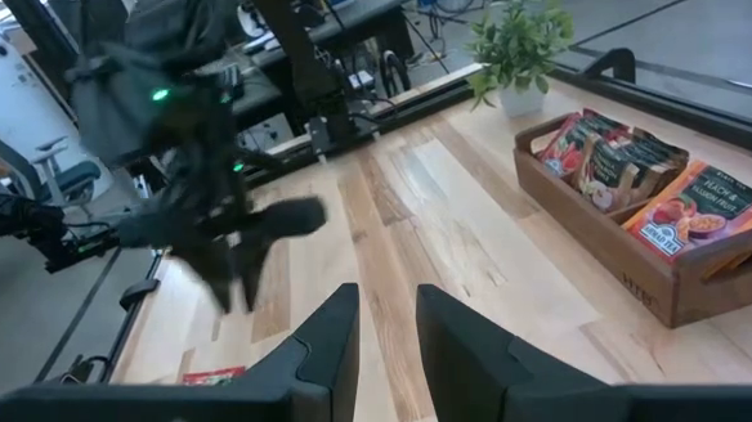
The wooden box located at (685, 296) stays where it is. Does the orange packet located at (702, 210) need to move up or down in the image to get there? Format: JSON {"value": "down"}
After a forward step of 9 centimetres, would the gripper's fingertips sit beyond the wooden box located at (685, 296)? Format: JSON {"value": false}
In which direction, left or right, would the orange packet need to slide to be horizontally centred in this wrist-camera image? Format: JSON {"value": "left"}
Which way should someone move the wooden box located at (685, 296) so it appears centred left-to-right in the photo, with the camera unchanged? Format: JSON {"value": "left"}
